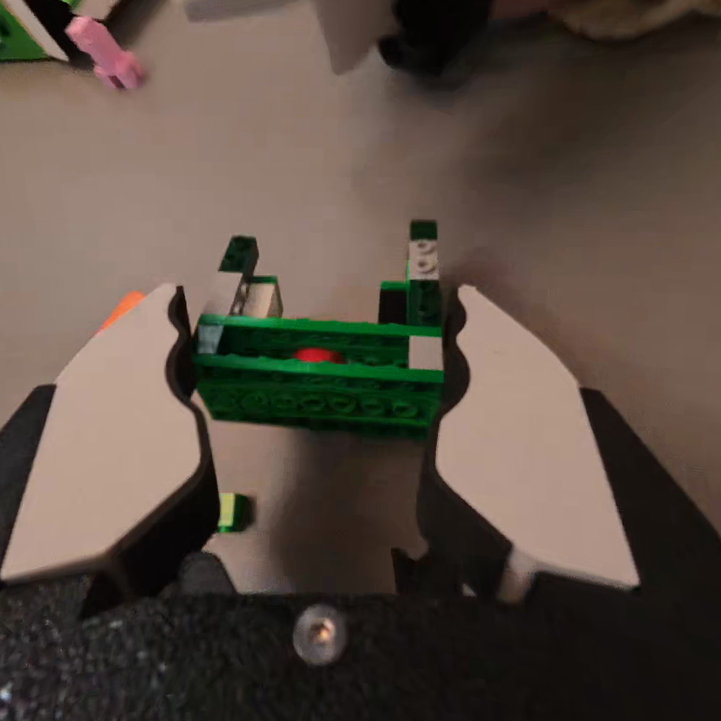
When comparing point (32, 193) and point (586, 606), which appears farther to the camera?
point (32, 193)

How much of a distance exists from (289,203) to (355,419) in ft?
0.384

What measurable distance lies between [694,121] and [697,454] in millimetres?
117

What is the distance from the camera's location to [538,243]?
0.163m

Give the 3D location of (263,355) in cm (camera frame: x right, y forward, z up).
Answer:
(-2.8, 12.2, 0.2)

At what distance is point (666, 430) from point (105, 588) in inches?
5.50

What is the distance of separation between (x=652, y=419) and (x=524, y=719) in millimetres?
112

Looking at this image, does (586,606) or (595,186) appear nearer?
(586,606)

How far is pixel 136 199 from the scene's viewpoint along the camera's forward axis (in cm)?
22.2

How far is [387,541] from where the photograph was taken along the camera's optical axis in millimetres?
142

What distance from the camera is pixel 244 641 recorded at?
0.051m

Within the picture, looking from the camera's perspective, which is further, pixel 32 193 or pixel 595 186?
pixel 32 193

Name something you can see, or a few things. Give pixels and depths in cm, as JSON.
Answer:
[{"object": "grey table", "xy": [594, 245], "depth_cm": 15.9}, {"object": "green lego build", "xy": [318, 392], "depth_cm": 11.7}]

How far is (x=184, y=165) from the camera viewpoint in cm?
22.2

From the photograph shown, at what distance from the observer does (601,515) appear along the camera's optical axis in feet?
0.238

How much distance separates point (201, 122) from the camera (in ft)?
0.759

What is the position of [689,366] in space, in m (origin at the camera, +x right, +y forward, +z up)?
(0.091, 0.141, 0.000)

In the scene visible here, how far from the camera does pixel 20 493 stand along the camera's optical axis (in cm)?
6.5
